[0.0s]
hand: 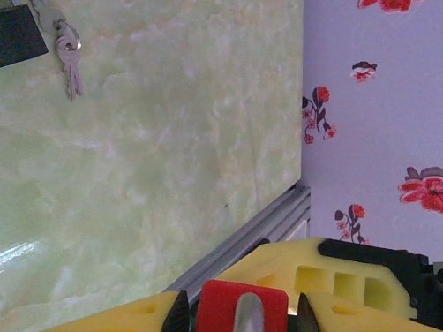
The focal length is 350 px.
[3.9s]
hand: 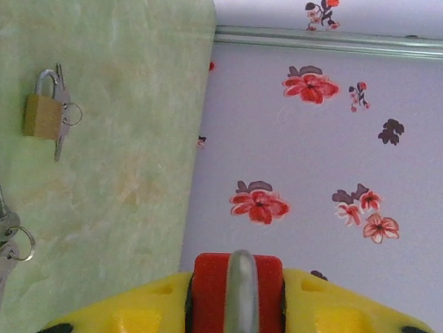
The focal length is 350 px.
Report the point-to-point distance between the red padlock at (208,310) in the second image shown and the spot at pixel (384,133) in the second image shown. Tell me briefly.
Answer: Best guess: 718 mm.
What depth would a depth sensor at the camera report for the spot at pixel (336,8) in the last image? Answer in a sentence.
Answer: It's 646 mm away.
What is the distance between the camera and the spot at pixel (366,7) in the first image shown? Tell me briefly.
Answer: Roughly 586 mm from the viewpoint.
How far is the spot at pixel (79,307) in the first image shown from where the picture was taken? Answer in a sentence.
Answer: That's 275 mm.
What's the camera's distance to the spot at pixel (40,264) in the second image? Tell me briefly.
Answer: 232 mm, roughly.
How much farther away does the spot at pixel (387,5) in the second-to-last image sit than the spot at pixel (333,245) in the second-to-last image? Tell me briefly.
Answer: Something like 452 mm.
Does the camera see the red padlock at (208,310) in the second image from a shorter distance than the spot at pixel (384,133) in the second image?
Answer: yes
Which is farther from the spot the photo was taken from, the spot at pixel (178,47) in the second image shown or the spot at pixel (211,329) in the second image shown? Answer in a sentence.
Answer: The spot at pixel (178,47) in the second image shown lies farther out.
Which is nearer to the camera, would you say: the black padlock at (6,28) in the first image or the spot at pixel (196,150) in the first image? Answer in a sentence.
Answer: I'd say the black padlock at (6,28) in the first image.
